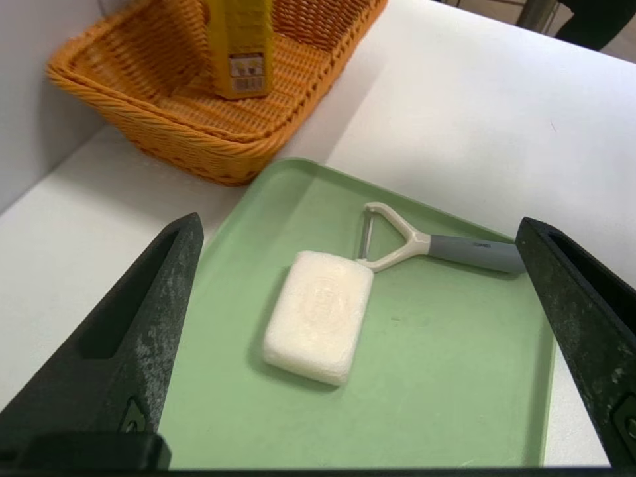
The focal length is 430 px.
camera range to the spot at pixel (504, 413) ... 28.3 cm.
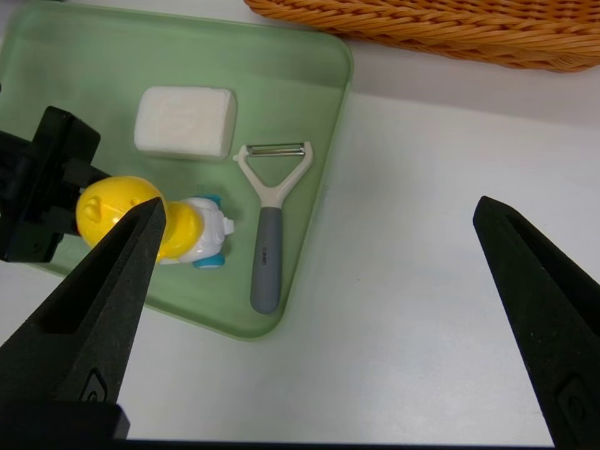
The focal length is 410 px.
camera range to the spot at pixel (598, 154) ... 30.4 cm.
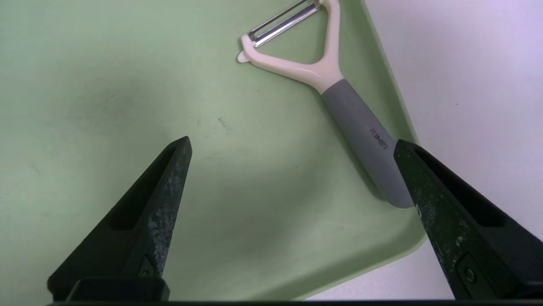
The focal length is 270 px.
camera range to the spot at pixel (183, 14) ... 17.1 cm.
